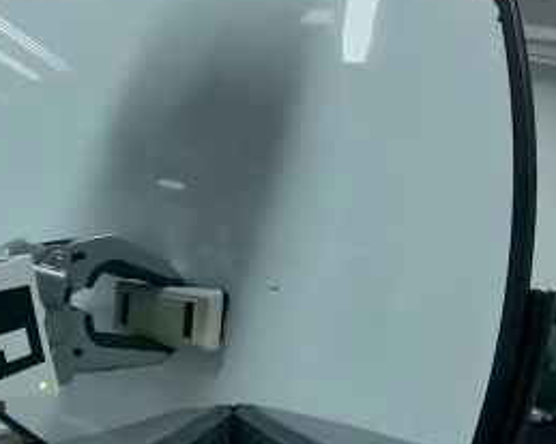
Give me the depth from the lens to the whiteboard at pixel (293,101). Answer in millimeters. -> about 296 mm
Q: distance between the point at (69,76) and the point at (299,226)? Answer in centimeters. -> about 40 cm
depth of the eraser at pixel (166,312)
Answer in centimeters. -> about 27 cm
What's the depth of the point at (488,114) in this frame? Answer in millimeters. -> about 247 mm
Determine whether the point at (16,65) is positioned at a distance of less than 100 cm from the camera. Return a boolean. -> true
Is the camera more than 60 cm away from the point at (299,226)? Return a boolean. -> false
